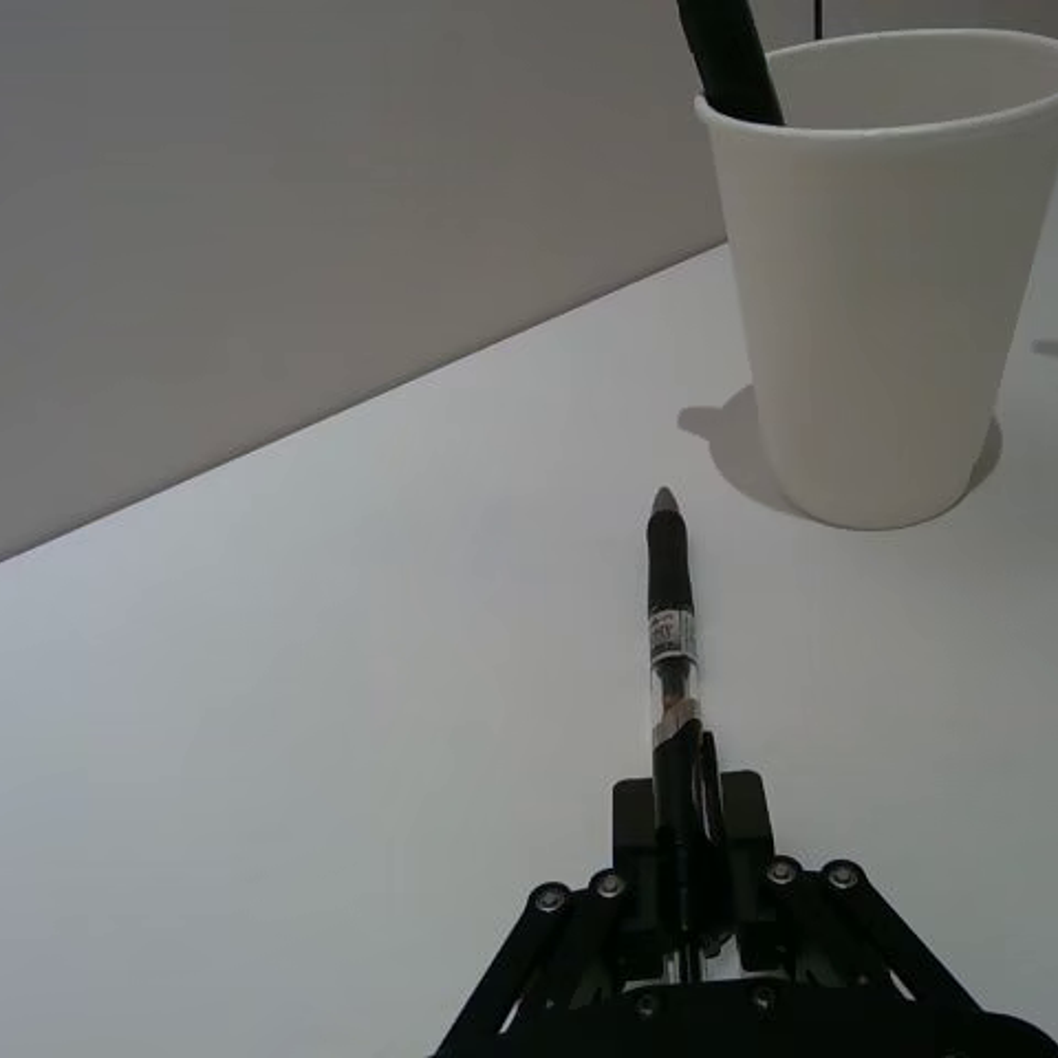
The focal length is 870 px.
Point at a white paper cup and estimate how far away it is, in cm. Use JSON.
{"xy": [884, 214], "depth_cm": 17.9}
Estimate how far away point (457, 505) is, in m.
0.278
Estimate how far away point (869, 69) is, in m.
0.233
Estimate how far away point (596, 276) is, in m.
0.379
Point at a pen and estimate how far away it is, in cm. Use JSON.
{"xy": [713, 38], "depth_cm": 19.1}
